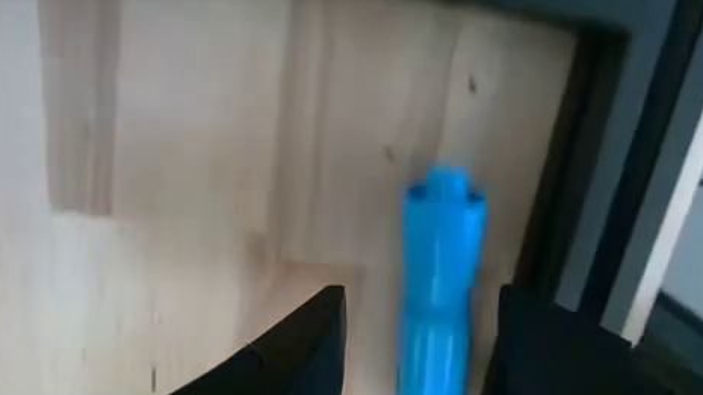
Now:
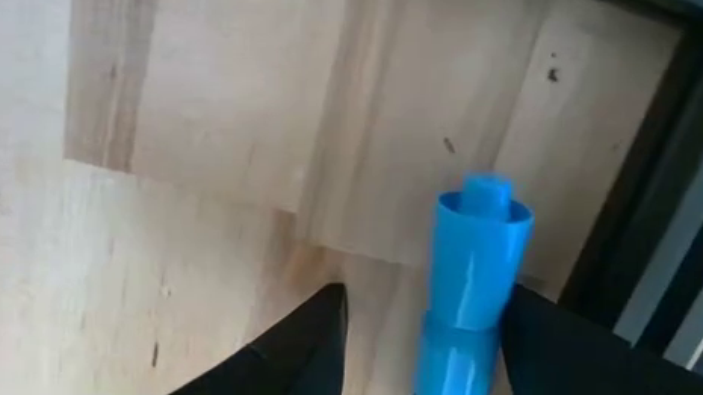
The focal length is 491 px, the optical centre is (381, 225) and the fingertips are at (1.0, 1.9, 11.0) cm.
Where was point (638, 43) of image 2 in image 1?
[541, 48]
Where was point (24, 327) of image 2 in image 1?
[29, 363]
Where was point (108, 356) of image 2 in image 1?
[109, 380]
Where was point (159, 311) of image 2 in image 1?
[152, 335]
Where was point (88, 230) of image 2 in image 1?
[79, 273]
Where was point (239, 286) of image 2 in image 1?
[222, 306]
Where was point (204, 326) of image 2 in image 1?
[195, 344]
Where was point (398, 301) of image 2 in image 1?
[368, 299]
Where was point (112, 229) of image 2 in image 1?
[101, 269]
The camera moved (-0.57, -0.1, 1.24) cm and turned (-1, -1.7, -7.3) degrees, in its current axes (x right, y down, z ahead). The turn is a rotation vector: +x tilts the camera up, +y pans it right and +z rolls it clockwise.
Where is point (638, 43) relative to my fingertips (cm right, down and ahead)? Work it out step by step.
In image 1: (541, 48)
Lens distortion: small
With the camera's turn undone = (541, 48) rotated by (1, 1.7, 7.3) degrees = (581, 59)
Shift in x = 581 − 638 = -57 px
Pixels from centre = 581 − 381 = 200 px
Depth = (focal length × move right − pixels from centre × move ahead) / shift = (491 × (-0.57) − 200 × 1.24) / (-57) = (-279.87 − 248) / (-57) = -527.87 / (-57) = 9.3 cm
Right of the camera = (x − centre x) × depth / focal length = (638 − 381) × 9.3 / 491 = 4.9 cm
Down from the camera = (y − centre y) × depth / focal length = (43 − 225) × 9.3 / 491 = -3.4 cm
From the fingertips = (right, down, depth) − fingertips = (4.9, -3.4, 9.3) − (1.0, 1.9, 11.0) = (3.9, -5.3, -1.7) cm
Is that point where the fingertips would close? no
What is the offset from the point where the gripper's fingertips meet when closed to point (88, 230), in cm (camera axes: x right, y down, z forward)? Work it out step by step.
In image 1: (79, 273)
Lens distortion: small
With the camera's turn undone = (79, 273) rotated by (1, 1.7, 7.3) degrees = (96, 227)
Shift in x = 96 − 88 = 8 px, too small to triangulate
Estimated depth ≈ 9.7 cm
Right of the camera = (x − centre x) × depth / focal length = (88 − 381) × 9.7 / 491 = -5.8 cm
Down from the camera = (y − centre y) × depth / focal length = (230 − 225) × 9.7 / 491 = 0.1 cm
From the fingertips = (right, down, depth) − fingertips = (-5.8, 0.1, 9.7) − (1.0, 1.9, 11.0) = (-6.8, -1.8, -1.3) cm
Is that point where the fingertips would close? no
